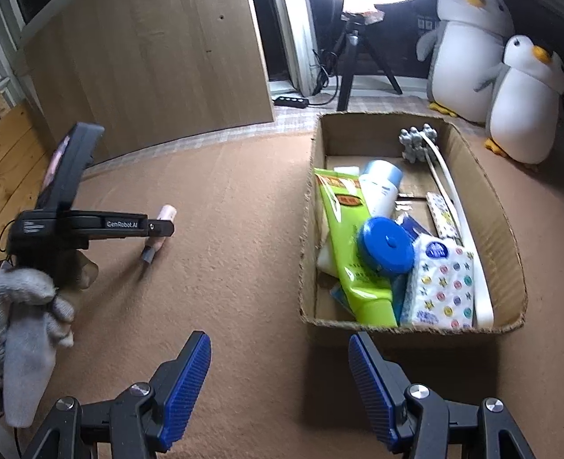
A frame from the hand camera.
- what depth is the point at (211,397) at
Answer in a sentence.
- The distance from the camera to the point at (211,397) is 19.0 centimetres.
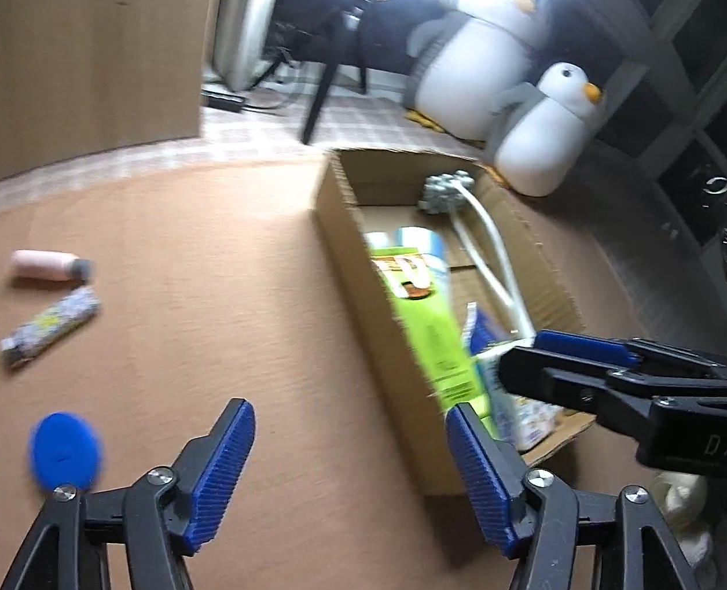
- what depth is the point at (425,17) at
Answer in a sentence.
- The distance from the camera to the point at (425,17) is 40.0 centimetres.
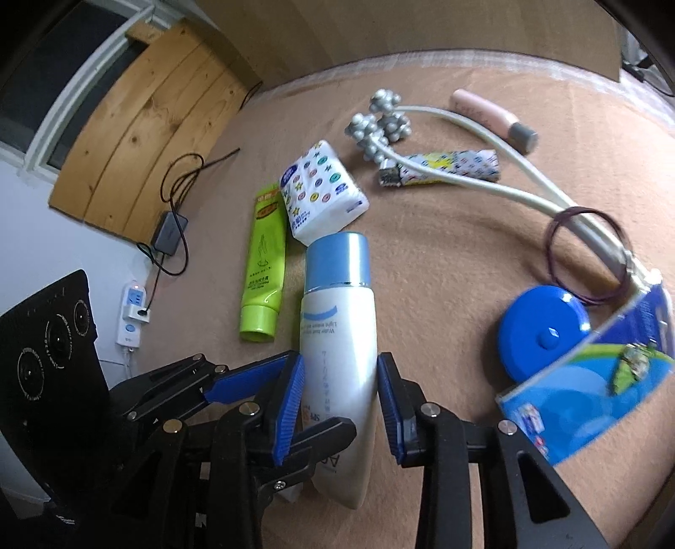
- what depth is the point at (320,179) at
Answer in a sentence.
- The distance from the camera to the point at (320,179) is 17.3 centimetres.
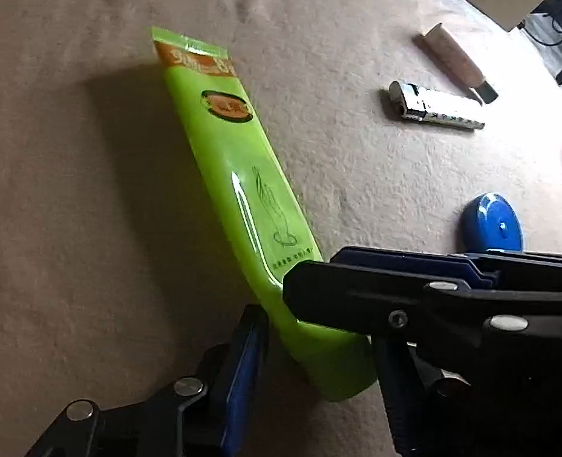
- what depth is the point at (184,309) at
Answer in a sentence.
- The distance from the camera to the point at (184,309) is 12.6 centimetres.
